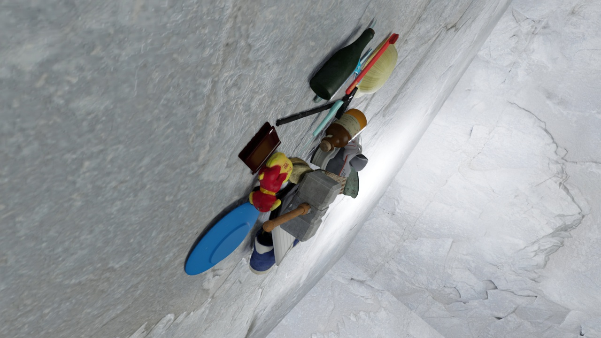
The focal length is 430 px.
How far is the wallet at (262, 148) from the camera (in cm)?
84.9
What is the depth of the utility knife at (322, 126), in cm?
101.1
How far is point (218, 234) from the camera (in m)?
0.968
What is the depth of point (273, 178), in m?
0.900
